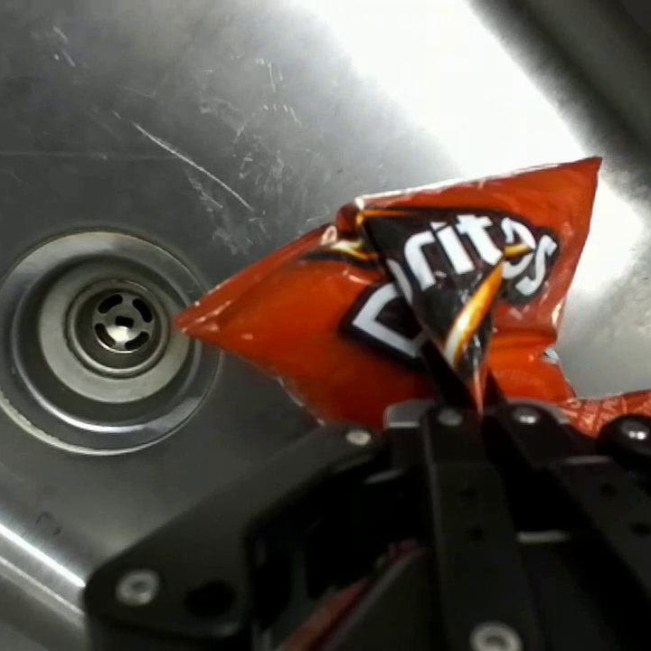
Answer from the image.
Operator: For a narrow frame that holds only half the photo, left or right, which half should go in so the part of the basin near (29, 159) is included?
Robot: left
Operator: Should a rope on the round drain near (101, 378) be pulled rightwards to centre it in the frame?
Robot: yes
